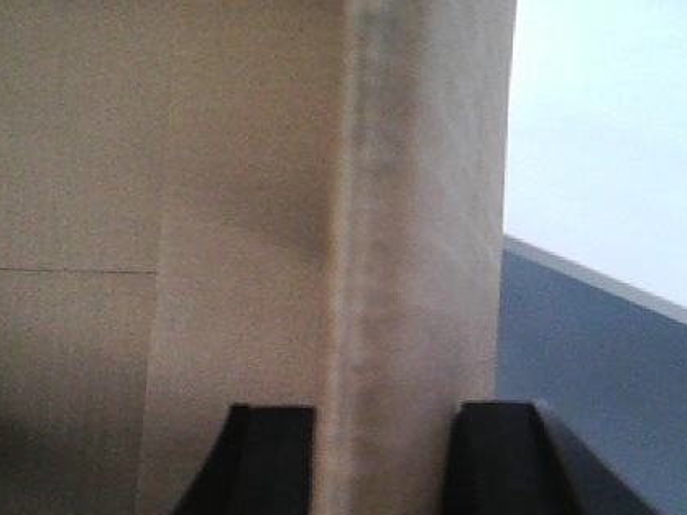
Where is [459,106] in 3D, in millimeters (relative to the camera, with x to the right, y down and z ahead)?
(15, -20, 106)

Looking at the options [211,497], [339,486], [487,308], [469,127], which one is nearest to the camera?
[339,486]

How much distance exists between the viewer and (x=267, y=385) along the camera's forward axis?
0.331m

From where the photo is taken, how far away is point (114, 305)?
351 millimetres

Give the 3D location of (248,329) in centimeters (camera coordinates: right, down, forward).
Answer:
(-3.8, 2.9, 33.4)

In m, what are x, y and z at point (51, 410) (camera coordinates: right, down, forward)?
(-0.123, 0.065, 0.354)

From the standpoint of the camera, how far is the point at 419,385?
8.7cm

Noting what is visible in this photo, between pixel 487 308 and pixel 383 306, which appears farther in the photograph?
pixel 487 308

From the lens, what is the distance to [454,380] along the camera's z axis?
11.1 centimetres

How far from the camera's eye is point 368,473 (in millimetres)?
72

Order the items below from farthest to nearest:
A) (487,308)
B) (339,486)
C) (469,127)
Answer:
(487,308) → (469,127) → (339,486)

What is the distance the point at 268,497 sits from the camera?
0.300ft

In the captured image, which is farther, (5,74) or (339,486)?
(5,74)

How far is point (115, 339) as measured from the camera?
349 millimetres

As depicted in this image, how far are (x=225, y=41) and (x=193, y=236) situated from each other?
0.083 meters

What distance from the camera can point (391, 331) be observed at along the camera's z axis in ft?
0.248

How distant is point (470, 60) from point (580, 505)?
0.063 metres

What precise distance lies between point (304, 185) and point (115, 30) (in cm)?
11.1

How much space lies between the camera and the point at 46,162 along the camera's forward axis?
0.362 meters

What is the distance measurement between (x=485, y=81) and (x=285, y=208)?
0.650 ft

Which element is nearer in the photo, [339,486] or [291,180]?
[339,486]

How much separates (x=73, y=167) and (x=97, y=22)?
6.4cm

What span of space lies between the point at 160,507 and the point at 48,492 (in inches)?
1.99
